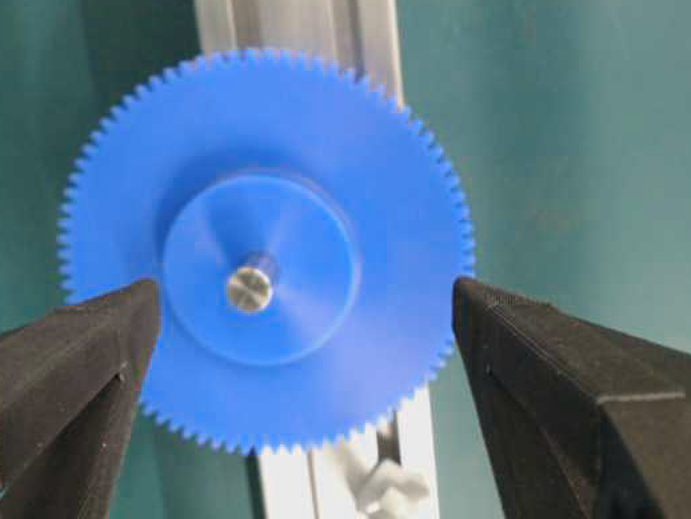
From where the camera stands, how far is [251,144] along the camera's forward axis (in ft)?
0.782

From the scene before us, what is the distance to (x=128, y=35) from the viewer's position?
0.287 metres

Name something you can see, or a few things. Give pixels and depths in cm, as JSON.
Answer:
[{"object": "large gear", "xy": [267, 254], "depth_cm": 23.5}]

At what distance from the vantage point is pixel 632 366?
10.8 centimetres

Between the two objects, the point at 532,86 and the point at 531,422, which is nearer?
the point at 531,422

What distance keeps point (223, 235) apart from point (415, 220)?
0.055 m

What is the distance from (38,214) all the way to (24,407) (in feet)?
0.698

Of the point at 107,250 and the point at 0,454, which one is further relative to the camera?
the point at 107,250

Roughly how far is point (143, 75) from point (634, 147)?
0.169m

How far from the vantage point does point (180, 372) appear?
0.256m

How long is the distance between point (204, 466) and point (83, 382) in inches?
8.31

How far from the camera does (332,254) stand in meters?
0.237

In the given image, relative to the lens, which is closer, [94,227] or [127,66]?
[94,227]

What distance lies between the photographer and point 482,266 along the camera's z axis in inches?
11.87

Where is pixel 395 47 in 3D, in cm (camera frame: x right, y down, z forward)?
(1.5, -6.4, 25.5)

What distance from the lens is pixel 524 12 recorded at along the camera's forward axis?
28.1cm

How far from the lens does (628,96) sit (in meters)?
0.286

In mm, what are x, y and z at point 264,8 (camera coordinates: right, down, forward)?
(-24, -75, 253)
